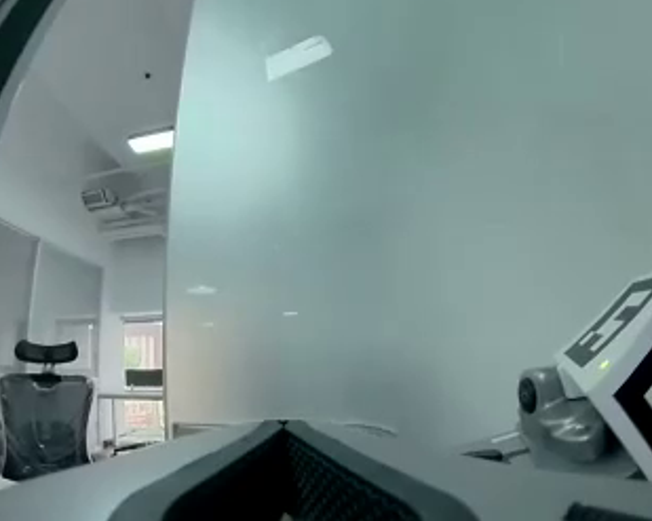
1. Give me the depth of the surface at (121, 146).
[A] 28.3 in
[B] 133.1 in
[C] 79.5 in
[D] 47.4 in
B
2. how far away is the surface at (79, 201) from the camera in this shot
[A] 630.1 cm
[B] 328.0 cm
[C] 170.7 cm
B
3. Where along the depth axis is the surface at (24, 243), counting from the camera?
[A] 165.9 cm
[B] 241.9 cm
B
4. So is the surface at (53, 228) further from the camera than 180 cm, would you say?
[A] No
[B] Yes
B
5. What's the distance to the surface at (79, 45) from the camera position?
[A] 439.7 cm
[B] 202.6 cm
B
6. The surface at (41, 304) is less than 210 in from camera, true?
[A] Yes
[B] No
A
